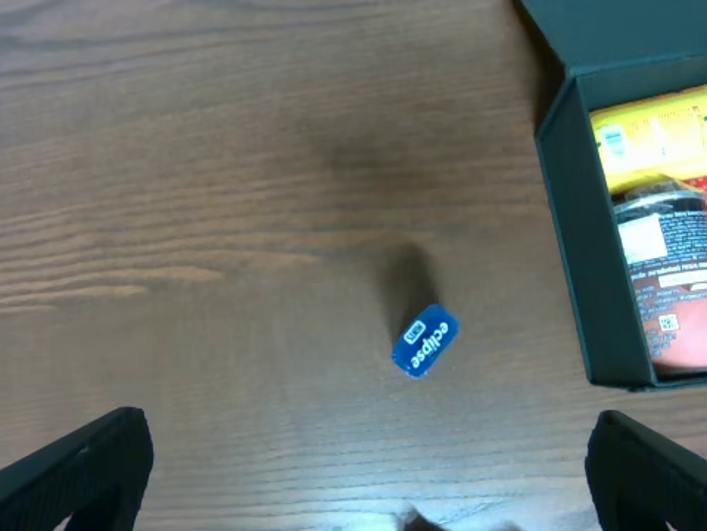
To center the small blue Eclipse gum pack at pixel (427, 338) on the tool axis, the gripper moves 3.4 cm right and 7.4 cm down.
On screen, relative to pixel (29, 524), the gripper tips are higher.
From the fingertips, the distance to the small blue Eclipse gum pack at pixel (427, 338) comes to 16.3 cm.
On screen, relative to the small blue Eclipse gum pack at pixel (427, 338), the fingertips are lower.
